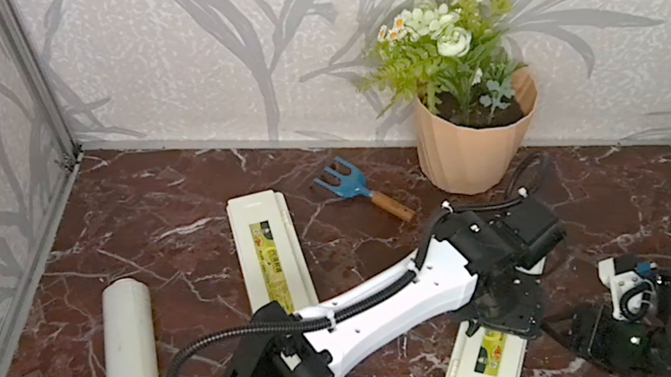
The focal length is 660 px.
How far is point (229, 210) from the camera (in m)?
1.031
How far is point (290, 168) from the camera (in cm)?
119.9
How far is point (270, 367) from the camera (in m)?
0.605
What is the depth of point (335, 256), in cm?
107.6
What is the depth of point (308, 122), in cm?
123.3
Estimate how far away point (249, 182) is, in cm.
118.2
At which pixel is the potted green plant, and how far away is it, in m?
(475, 117), 1.111 m
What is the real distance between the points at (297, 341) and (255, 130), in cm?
72.8
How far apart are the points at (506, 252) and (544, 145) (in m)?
0.636
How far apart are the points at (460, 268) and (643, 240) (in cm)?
60.6
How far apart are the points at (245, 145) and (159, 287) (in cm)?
33.7
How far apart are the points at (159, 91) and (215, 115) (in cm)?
10.7
